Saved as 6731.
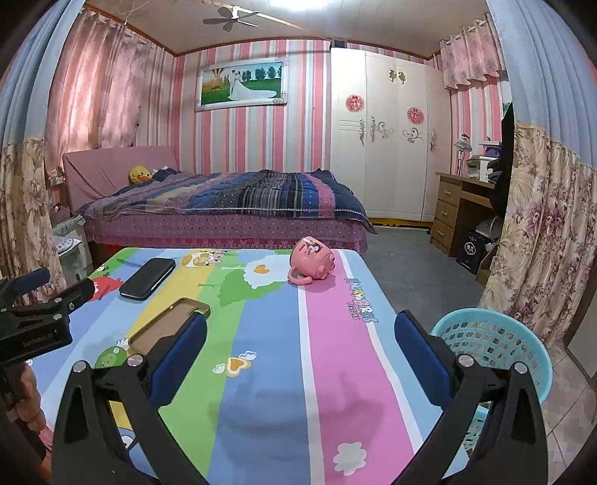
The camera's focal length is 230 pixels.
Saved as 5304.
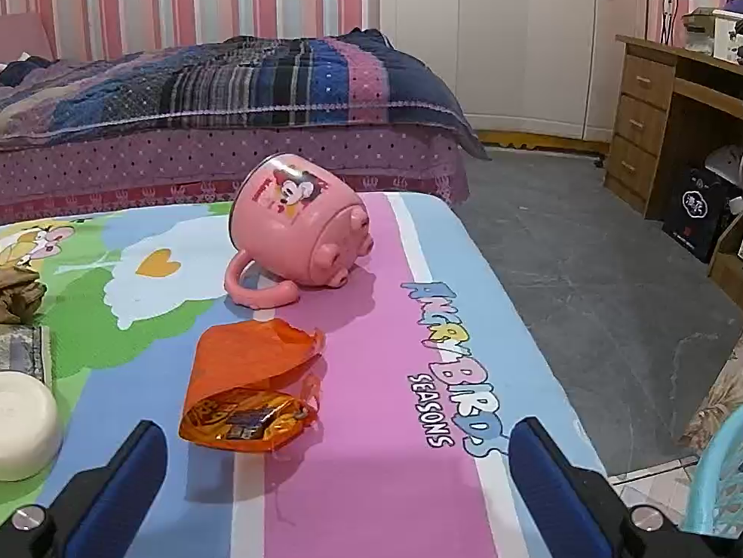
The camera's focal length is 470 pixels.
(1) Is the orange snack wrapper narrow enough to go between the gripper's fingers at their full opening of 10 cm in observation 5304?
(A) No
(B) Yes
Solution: (B) Yes
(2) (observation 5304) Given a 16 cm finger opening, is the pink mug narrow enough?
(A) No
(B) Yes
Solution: (B) Yes
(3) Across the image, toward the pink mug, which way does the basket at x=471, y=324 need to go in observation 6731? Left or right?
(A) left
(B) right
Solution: (A) left
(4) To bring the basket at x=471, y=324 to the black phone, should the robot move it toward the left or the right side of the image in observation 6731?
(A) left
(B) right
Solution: (A) left
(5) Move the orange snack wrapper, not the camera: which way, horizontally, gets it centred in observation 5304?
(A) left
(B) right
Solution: (B) right
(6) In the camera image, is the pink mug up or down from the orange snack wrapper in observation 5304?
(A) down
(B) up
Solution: (B) up
